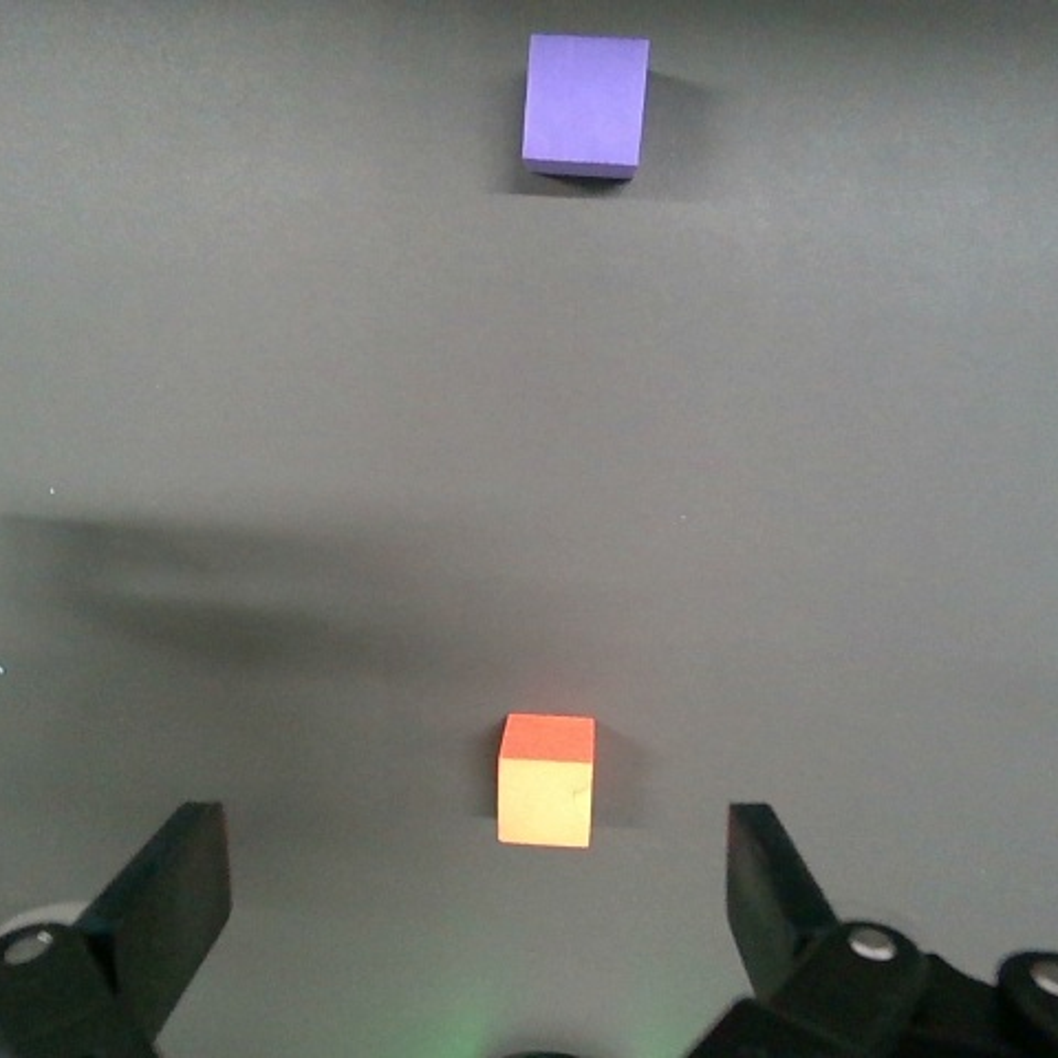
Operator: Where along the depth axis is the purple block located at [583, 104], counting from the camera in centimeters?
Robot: 43.2 centimetres.
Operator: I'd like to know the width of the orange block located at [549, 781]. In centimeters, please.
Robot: 6.3 centimetres.
